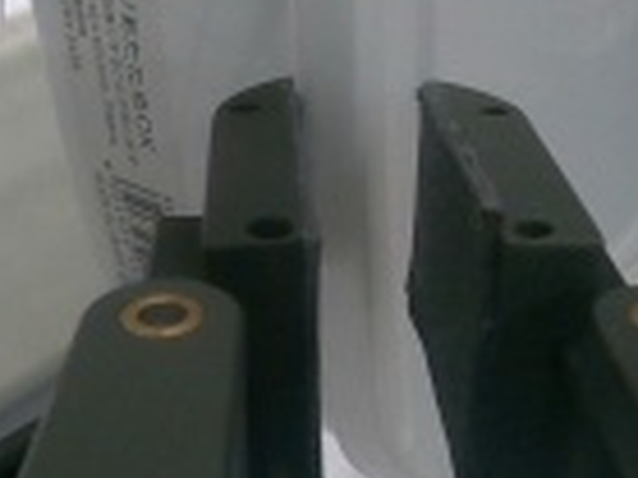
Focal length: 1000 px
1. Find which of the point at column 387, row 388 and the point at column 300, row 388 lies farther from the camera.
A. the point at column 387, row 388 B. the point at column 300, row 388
A.
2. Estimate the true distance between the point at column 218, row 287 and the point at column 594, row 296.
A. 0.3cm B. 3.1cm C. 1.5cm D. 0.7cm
B.
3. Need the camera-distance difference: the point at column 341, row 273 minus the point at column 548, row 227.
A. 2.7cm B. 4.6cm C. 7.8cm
B.
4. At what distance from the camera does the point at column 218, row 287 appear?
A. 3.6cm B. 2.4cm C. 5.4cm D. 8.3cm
D.
